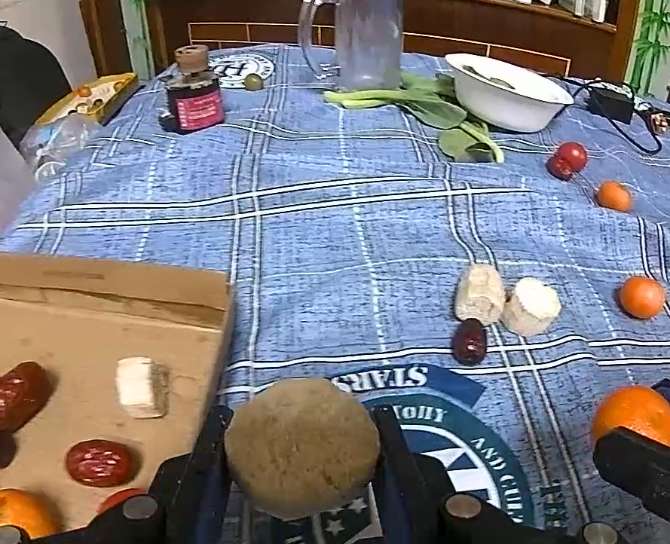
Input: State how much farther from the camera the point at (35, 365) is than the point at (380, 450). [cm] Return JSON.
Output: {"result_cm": 9.9}
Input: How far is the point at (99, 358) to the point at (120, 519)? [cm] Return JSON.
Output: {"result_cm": 18.5}
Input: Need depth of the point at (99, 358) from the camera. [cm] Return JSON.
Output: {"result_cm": 22.9}
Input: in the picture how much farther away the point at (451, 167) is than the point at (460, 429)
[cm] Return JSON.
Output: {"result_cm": 16.3}
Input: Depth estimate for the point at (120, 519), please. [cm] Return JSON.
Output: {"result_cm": 6.8}
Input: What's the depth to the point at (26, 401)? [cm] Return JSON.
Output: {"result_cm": 18.4}
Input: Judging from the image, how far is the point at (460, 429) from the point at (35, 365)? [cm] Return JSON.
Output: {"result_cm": 21.7}
